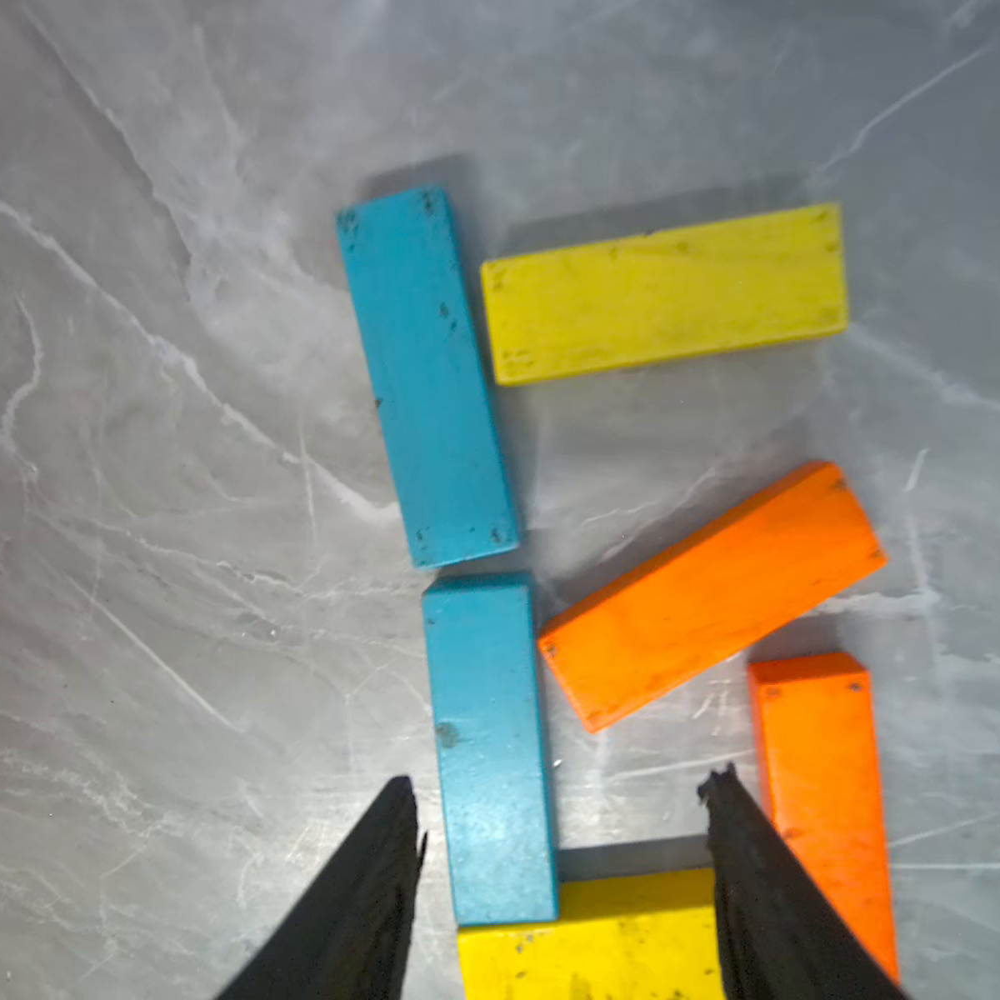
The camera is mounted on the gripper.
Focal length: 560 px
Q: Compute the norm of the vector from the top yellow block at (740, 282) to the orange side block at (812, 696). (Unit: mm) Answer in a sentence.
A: The distance separating the top yellow block at (740, 282) and the orange side block at (812, 696) is roughly 102 mm.
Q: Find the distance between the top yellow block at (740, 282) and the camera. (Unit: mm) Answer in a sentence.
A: Along the camera's viewing axis, the top yellow block at (740, 282) is 141 mm out.
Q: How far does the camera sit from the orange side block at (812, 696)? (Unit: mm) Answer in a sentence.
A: From the viewpoint of this photo, the orange side block at (812, 696) is 150 mm away.
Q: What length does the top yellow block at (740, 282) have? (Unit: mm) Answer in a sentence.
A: Tip to tip, the top yellow block at (740, 282) measures about 90 mm.
